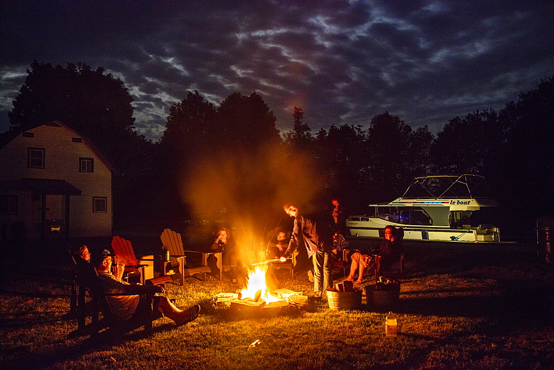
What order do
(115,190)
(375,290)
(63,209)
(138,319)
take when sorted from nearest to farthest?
(138,319)
(375,290)
(63,209)
(115,190)

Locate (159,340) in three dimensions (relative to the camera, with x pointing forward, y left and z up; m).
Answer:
(5.44, 1.50, -1.98)

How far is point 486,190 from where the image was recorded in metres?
26.6

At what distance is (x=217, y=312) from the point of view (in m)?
6.88

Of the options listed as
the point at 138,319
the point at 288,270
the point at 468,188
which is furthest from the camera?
the point at 468,188

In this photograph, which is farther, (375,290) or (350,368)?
(375,290)

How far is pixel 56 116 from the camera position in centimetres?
2377

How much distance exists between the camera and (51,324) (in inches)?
252

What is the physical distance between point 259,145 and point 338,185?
27.2ft

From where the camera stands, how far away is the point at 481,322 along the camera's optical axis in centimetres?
607

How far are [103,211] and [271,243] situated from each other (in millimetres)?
17885

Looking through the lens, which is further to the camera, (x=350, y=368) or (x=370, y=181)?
(x=370, y=181)

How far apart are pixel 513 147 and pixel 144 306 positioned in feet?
108

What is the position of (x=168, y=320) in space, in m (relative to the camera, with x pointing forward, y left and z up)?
(6.39, 1.63, -2.03)

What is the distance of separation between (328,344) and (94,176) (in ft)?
77.6

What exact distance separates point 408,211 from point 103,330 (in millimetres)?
19121

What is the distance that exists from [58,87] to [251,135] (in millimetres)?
16826

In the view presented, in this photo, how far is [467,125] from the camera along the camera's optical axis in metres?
40.1

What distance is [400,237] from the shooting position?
9.67m

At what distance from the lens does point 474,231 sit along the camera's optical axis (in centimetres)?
1852

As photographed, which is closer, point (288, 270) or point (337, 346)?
point (337, 346)

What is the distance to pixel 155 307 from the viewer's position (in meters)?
5.62

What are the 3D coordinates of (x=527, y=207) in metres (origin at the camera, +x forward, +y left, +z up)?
(29.42, -17.26, -1.53)
